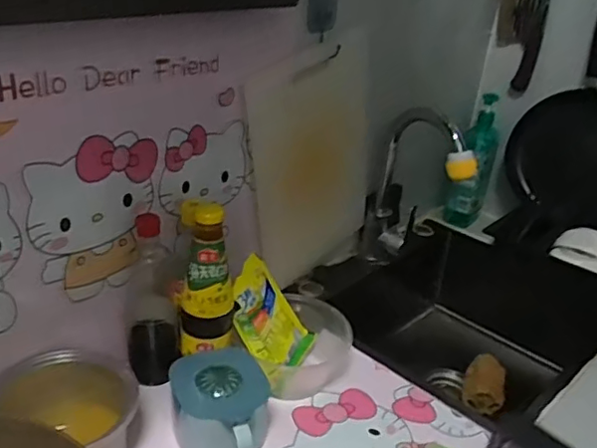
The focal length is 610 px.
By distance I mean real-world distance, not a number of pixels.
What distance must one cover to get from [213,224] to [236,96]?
0.19m

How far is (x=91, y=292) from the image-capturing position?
2.495ft

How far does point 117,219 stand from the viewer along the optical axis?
74.0 centimetres

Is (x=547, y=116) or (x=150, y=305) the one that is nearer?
(x=150, y=305)

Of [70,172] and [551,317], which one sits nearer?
[70,172]

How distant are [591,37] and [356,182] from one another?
0.47m

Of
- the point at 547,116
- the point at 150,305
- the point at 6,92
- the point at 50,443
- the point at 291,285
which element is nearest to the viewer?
the point at 50,443

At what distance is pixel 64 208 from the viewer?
682 millimetres

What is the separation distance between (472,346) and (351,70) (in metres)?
0.64

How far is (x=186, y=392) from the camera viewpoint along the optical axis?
0.71 m

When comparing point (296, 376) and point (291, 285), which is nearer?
point (296, 376)

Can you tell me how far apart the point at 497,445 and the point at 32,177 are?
522mm

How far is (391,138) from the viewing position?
1046 millimetres

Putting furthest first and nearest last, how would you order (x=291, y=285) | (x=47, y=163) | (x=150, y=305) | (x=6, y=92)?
(x=291, y=285), (x=150, y=305), (x=47, y=163), (x=6, y=92)

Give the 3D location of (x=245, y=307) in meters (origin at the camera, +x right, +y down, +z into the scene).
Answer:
(-0.071, 0.111, 0.808)

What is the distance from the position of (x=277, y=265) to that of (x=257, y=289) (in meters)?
0.17

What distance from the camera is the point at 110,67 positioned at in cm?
65.9

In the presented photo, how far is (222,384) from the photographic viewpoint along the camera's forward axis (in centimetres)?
71.7

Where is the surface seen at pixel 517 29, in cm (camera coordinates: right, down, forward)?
(41.5, -36.9, 117.6)

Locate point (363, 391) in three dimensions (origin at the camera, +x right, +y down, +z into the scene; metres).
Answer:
(0.090, 0.233, 0.848)

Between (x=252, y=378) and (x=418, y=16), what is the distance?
875mm

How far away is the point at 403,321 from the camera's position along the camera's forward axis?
1323 millimetres

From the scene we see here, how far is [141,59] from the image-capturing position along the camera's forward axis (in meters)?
0.69
